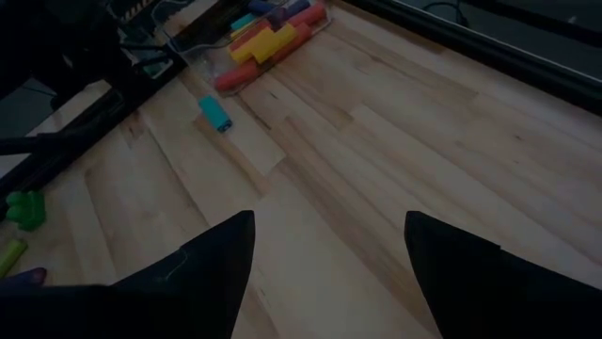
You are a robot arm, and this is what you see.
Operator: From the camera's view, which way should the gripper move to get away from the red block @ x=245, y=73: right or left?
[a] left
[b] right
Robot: b
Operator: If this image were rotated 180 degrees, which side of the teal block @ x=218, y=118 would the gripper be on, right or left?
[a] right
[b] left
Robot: b
